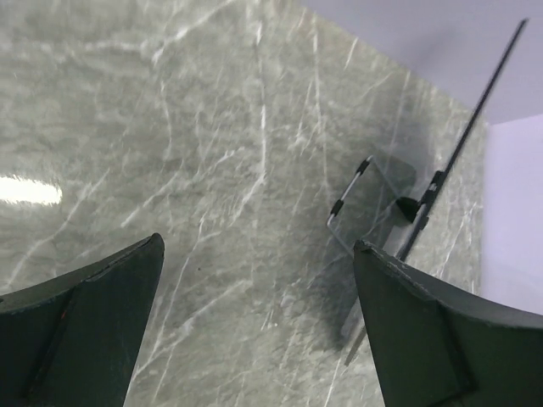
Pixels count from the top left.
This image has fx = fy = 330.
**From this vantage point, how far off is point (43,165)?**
29.5 centimeters

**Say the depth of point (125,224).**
33.3 centimeters

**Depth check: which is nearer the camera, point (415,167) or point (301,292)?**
point (301,292)

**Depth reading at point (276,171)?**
44.1 centimeters

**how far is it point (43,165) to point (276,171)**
25.7 centimeters

